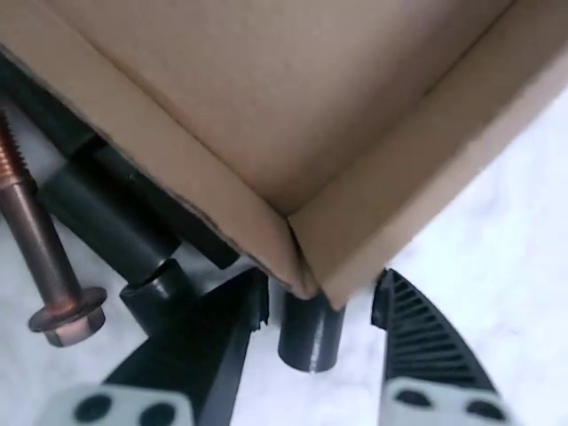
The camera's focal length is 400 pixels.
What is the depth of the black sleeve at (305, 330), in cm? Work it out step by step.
Real span ≈ 1.7 cm
Opposite edges: (282, 328), (340, 335)
Span in the image = √((340 - 282)² + (335 - 328)²) = 58 px
Distance = focal length · real span / span in the image = 400 · 1.7 / 58 = 11.7 cm
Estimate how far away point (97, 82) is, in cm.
9.2
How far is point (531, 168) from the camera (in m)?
0.125
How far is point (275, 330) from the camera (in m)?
0.137
